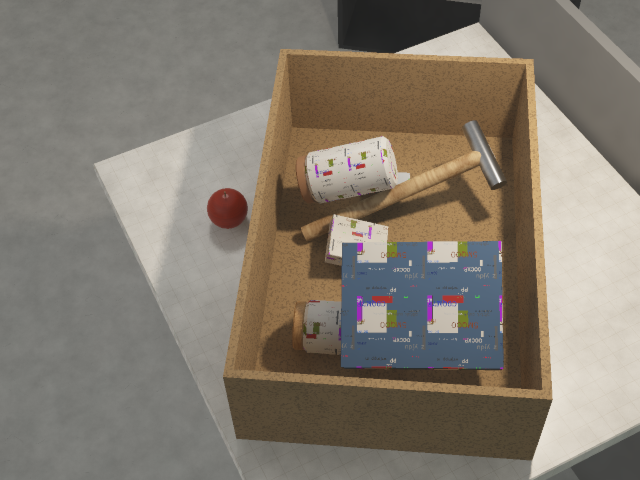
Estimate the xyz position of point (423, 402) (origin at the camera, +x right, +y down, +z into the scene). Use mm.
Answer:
(128, 200, 1202)

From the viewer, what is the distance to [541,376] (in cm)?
118.7

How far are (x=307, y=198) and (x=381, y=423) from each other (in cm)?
39.1

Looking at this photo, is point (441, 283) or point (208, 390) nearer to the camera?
point (441, 283)

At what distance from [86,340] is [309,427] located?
4.467ft

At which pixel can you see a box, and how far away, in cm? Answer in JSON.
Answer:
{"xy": [422, 305], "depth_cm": 128.6}

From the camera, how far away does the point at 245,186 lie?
1.610 m

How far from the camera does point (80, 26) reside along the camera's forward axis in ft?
10.728

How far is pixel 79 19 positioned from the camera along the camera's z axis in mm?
3292

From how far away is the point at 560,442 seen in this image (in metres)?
1.316

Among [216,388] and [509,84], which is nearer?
[216,388]

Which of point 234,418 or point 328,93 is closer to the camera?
point 234,418

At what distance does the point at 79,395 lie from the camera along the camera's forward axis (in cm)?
241.6

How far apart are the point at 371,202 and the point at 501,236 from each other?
0.699 ft

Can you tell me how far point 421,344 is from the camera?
1.278m

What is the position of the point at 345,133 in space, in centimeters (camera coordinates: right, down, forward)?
(4.4, -18.3, 167.3)

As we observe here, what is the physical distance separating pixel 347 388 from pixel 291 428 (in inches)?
5.55

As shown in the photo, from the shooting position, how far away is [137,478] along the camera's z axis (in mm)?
2277

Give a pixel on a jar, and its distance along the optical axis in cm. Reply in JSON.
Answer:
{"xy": [347, 171], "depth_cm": 145.1}
